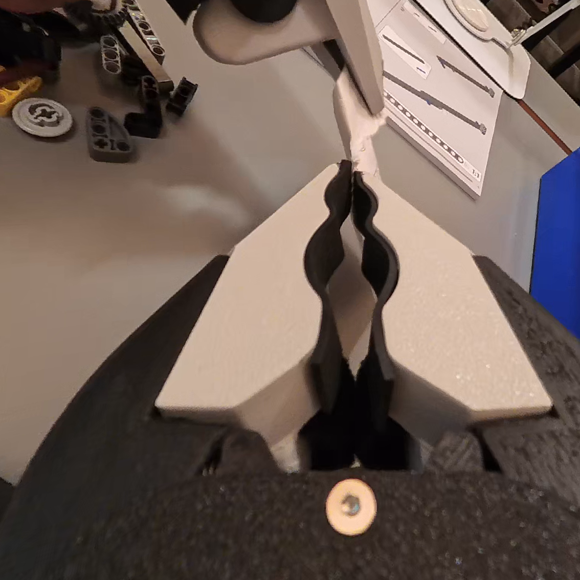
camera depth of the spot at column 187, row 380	0.08 m
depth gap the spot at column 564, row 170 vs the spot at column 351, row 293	0.12 m
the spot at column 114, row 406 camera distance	0.07 m
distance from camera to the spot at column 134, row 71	0.19 m
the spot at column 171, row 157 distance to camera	0.20 m
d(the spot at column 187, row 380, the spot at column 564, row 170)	0.39 m
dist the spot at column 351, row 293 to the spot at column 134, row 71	0.15 m
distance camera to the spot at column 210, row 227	0.19 m
